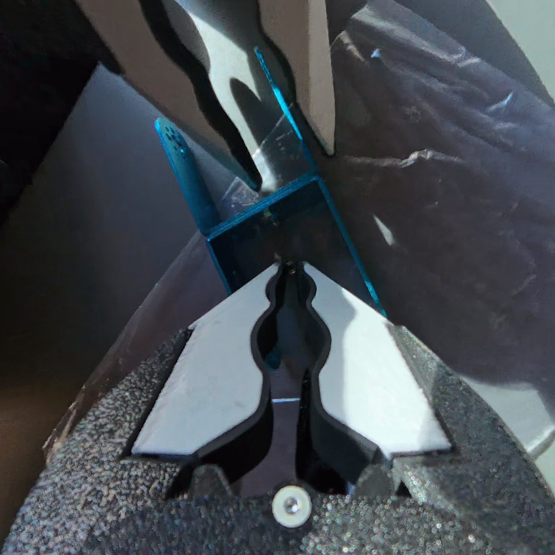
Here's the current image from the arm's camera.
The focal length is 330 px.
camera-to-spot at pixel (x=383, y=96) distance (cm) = 15
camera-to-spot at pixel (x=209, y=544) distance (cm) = 5
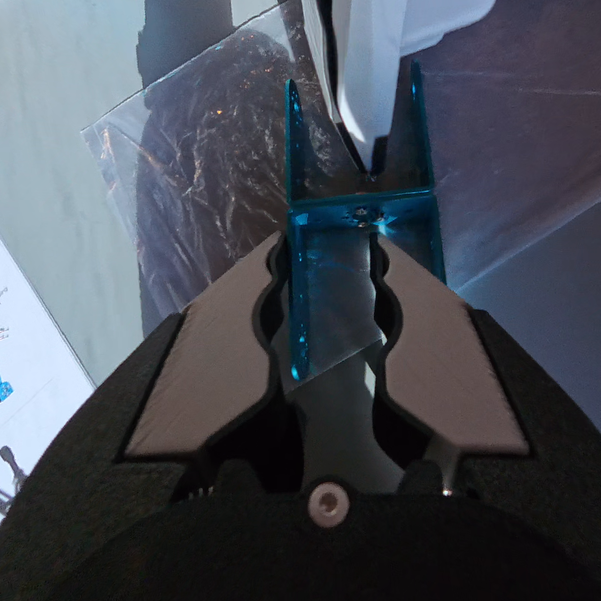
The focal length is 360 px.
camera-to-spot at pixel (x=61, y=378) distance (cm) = 18
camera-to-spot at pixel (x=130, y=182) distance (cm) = 19
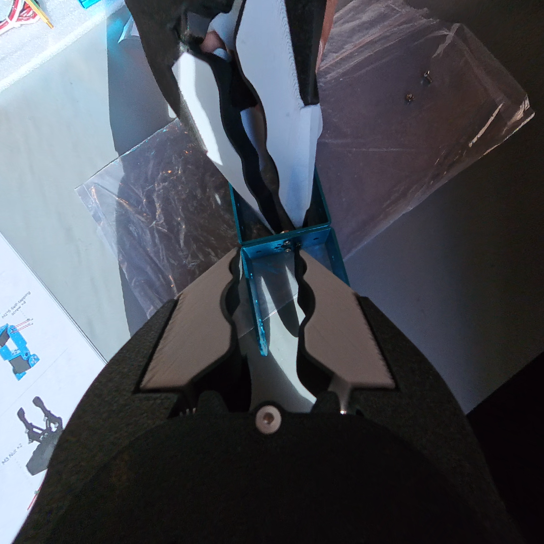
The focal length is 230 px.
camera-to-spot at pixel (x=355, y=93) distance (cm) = 18
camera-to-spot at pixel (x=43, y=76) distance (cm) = 22
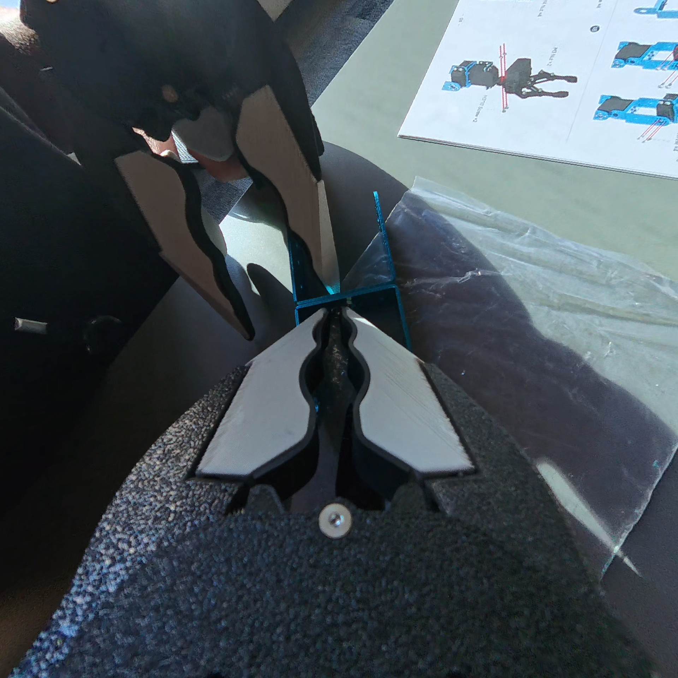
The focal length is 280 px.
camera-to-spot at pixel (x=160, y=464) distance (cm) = 6
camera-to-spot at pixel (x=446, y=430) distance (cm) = 7
